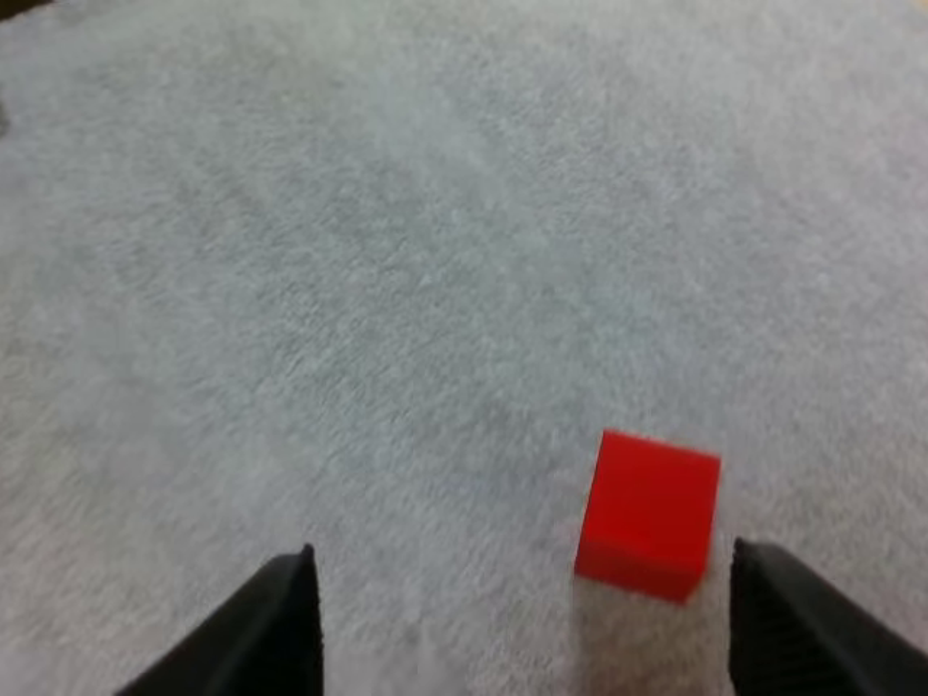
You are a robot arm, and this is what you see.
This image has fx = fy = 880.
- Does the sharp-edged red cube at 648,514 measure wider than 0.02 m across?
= Yes
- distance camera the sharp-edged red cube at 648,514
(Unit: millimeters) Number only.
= 280
